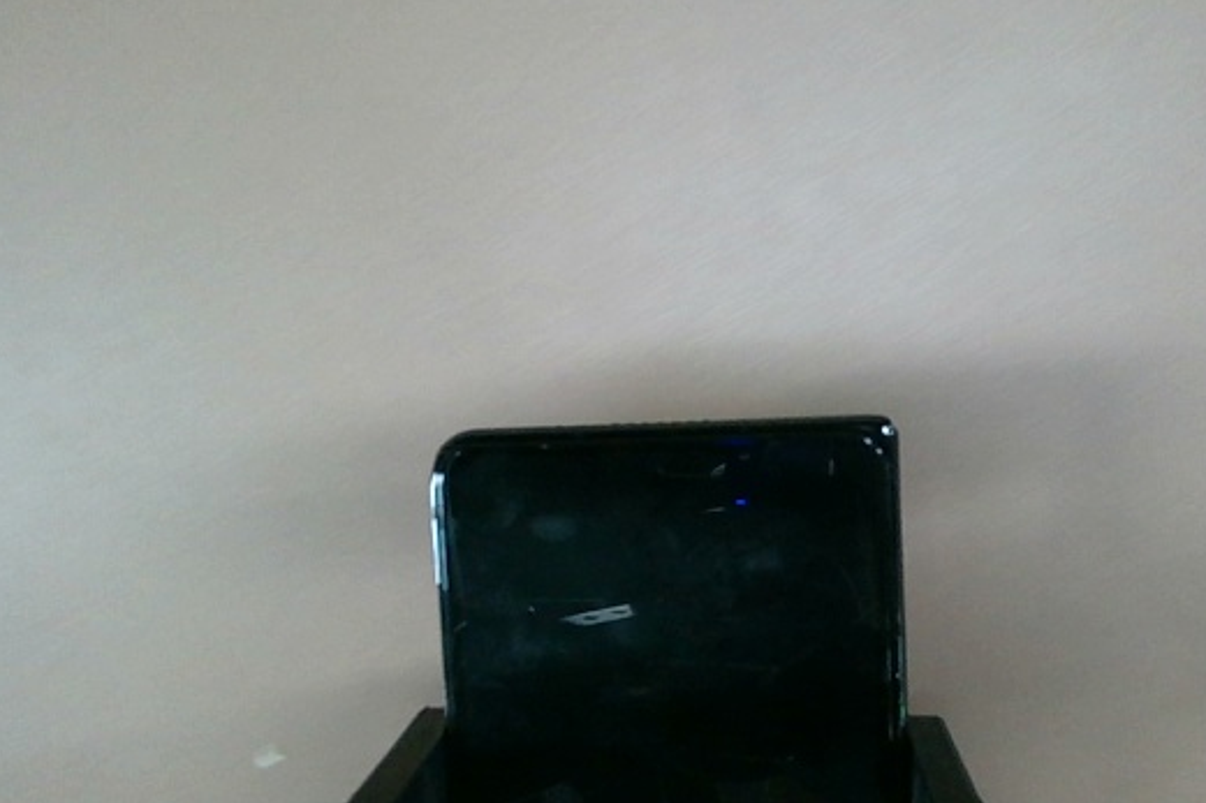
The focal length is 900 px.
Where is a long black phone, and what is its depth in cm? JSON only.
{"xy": [672, 595], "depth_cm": 13.5}
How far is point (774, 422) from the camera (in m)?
0.136
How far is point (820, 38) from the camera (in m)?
0.189
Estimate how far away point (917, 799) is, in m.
0.135
